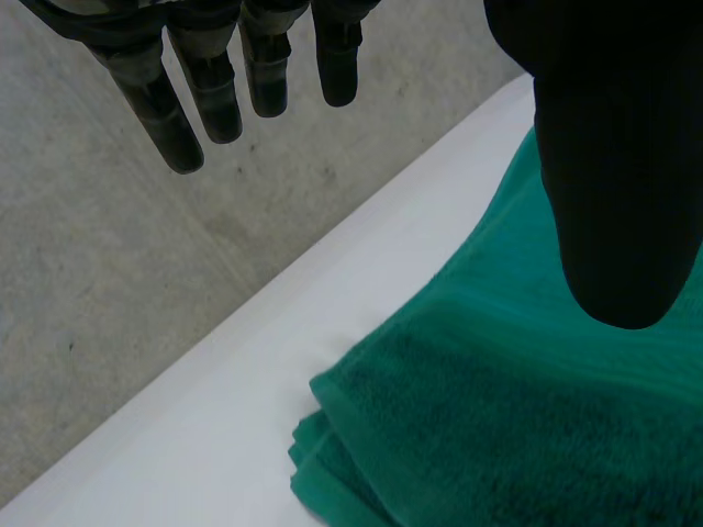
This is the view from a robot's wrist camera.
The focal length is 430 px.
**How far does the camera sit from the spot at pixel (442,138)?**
Close to 29.8 inches.

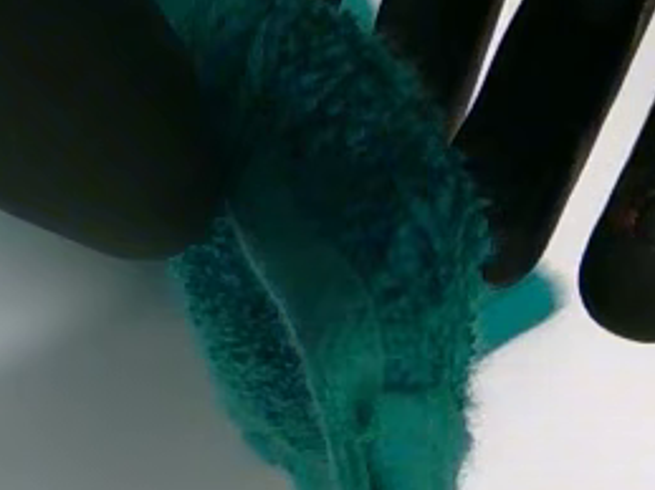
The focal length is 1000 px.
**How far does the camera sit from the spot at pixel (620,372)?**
Close to 17.4 inches.

